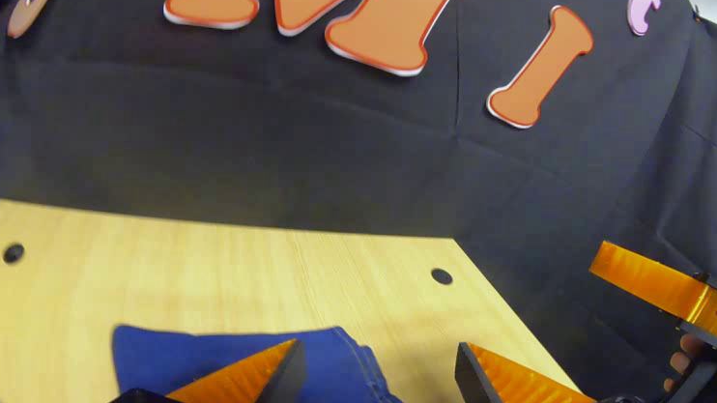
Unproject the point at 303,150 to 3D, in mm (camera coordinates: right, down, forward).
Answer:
(-86, -92, 476)

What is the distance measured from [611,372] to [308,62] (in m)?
1.27

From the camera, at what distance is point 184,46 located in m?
0.29

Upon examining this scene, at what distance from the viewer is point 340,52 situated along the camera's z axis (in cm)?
35.6

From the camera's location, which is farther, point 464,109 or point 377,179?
point 377,179

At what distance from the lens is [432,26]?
0.35 m

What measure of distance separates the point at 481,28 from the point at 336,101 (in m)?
0.24

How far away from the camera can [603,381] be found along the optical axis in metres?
0.63

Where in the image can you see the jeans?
(349, 394)

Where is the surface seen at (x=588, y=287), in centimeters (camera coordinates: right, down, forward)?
(78.2, 32.6, 80.3)

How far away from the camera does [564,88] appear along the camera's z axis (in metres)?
0.38

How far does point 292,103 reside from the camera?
40.5 centimetres

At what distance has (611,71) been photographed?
32.7 centimetres

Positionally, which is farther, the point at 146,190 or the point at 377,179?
the point at 377,179

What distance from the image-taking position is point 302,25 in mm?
309

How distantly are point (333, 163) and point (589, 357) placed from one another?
111.2cm

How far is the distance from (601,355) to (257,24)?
132.5 cm

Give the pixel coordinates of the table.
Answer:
[154, 268]

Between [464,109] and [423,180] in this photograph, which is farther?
[423,180]
